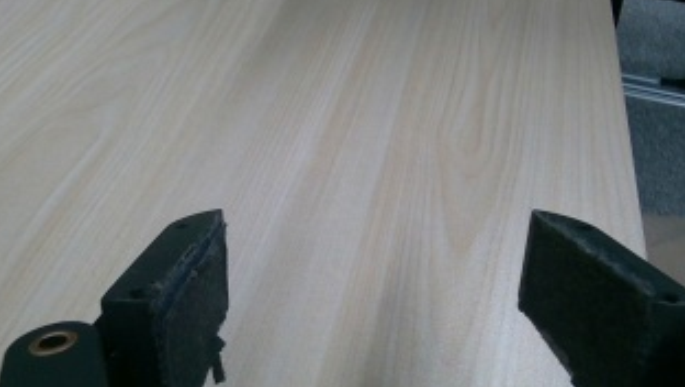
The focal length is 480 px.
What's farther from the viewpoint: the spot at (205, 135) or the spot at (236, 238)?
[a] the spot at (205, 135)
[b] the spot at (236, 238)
[a] the spot at (205, 135)
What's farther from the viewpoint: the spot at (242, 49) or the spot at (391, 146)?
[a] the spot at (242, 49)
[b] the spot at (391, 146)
[a] the spot at (242, 49)
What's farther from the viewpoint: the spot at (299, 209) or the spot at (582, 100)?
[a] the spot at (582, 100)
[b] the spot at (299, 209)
[a] the spot at (582, 100)
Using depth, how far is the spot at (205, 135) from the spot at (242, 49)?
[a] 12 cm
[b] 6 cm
[b] 6 cm
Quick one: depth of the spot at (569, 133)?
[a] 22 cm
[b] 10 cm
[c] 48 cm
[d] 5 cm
[a] 22 cm
